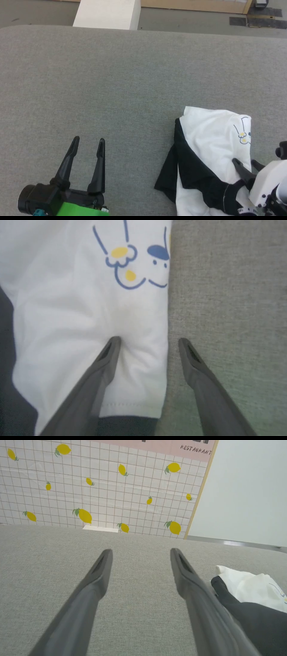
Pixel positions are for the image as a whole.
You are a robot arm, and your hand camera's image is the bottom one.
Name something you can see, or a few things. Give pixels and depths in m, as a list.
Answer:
- white panel (260, 490): 1.059 m
- garment (254, 591): 0.275 m

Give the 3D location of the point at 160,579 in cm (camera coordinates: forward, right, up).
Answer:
(29.9, 3.4, -6.3)

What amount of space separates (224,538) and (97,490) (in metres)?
1.07

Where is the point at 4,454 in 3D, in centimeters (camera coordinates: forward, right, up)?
(71.0, -75.3, 50.8)

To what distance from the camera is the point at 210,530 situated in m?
1.21

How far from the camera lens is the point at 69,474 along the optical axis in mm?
792

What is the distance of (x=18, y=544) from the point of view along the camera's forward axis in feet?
1.09

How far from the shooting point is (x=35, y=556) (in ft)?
0.99

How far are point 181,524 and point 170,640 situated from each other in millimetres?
871

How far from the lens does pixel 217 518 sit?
115.5cm

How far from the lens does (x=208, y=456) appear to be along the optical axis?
0.80 metres

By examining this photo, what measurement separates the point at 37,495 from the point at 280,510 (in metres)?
1.74

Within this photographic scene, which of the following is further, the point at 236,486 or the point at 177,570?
the point at 236,486

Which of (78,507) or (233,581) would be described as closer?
(233,581)

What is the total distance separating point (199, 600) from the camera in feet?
0.23

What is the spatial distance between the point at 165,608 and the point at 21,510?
43.26 inches

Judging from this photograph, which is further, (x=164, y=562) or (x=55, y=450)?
(x=55, y=450)

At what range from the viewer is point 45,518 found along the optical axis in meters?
0.92
